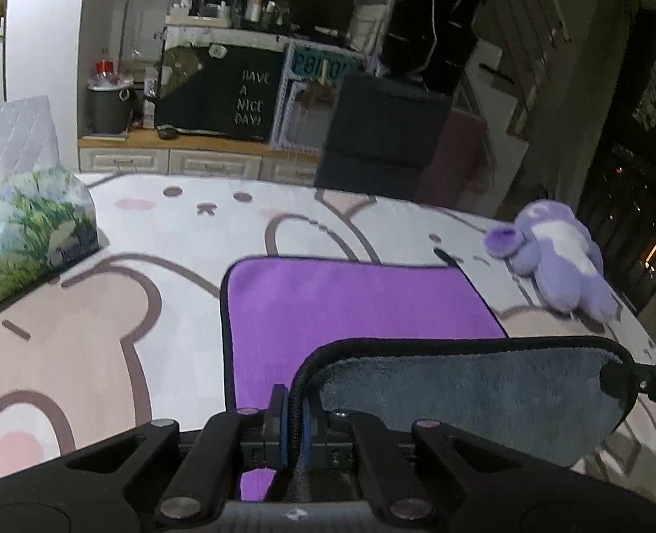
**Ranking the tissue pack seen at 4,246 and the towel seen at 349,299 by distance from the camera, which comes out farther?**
The towel.

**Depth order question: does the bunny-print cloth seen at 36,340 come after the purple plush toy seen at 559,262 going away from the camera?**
No.

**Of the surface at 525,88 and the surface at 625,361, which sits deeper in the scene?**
The surface at 525,88.

